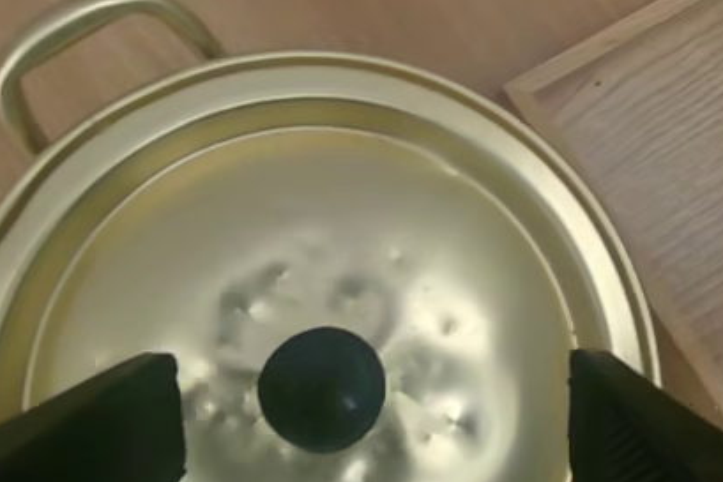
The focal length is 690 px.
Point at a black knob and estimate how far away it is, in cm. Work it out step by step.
Pixel: (322, 389)
Endpoints: (280, 433), (369, 344)
Apparent size = √((369 − 280)² + (433 − 344)²) = 126 px
True size ≈ 2.5 cm
Depth = focal length × true size ÷ apparent size = 690 × 2.5 ÷ 126 = 13.7 cm
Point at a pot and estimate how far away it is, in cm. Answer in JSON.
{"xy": [260, 200], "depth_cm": 17.4}
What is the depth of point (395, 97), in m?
0.18
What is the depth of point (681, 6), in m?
0.27
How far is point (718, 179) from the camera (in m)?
0.27
